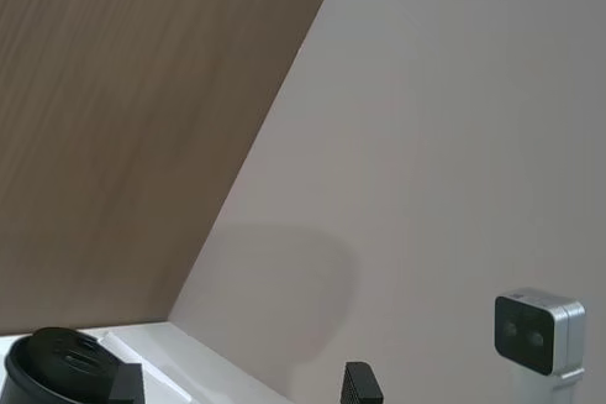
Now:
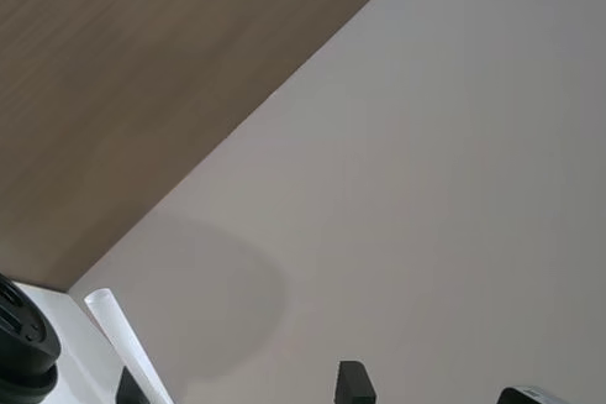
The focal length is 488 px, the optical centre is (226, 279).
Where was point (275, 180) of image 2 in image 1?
[310, 160]
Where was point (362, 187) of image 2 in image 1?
[391, 135]
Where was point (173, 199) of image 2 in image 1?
[227, 210]
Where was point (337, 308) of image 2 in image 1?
[405, 256]
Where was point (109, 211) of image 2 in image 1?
[174, 242]
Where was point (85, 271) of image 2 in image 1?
[176, 296]
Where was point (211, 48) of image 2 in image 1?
[203, 78]
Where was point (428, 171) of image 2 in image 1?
[452, 95]
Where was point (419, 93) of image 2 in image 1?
[417, 25]
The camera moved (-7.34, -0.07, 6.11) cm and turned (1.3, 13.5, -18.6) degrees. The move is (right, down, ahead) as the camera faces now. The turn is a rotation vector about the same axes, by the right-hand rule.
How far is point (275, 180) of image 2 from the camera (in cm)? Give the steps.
Match in image 1: (310, 160)
Lens distortion: small
Corrected for the turn = (310, 160) rotated by (-1.3, -13.5, 18.6) degrees = (227, 188)
Disparity in x = 227 - 275 = -48 px
Pixels from centre = 227 - 226 = 1 px
Depth = (focal length * move right - pixels from centre * move ahead) / disparity = (488 * (-7.34) - 1 * 6.11) / (-48) = (-3581.92 - 6.11) / (-48) = -3588.03 / (-48) = 74.8 cm
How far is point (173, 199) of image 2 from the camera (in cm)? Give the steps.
Match in image 1: (227, 210)
Lens distortion: small
Corrected for the turn = (227, 210) rotated by (-1.3, -13.5, 18.6) degrees = (133, 205)
Disparity in x = 133 - 173 = -40 px
Pixels from centre = 133 - 226 = -93 px
Depth = (focal length * move right - pixels from centre * move ahead) / disparity = (488 * (-7.34) - (-93) * 6.11) / (-40) = (-3581.92 - (-568.23)) / (-40) = -3013.69 / (-40) = 75.3 cm
